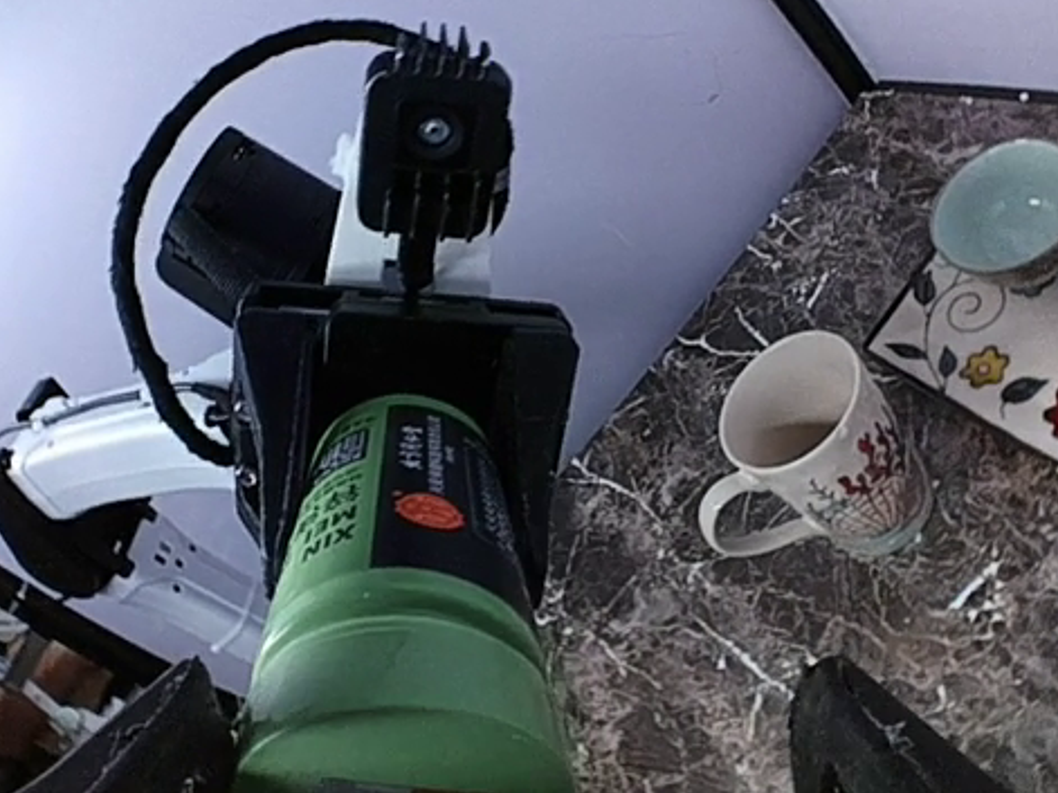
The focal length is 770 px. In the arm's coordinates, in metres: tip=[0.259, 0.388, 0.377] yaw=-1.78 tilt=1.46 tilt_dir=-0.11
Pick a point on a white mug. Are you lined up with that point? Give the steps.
White mug: at (778, 439)
Where the gripper would land if lowered straight down: (512, 709)
Offset right in the image ≈ -0.028 m, after correcting for the viewing angle (in raw pixels, the point is right of the landing spot)
Offset up in the image ≈ 0.278 m
Image right, in the arm's axes = (cos(yaw), sin(yaw)) = (cos(-1.78), sin(-1.78)) = (-0.208, -0.978)
Image up, in the arm's axes = (-sin(yaw), cos(yaw)) = (0.978, -0.208)
Move = offset right × image right + offset up × image up = -0.028 × (-0.208, -0.978) + 0.278 × (0.978, -0.208) = (0.278, -0.030) m
Goal = tip + move = (0.259, 0.388) + (0.278, -0.030) = (0.537, 0.358) m
Distance to move = √(0.278² + (-0.030)²) = 0.280 m
Lined up (within 0.02 m)? 0.280 ≥ 0.02, so no
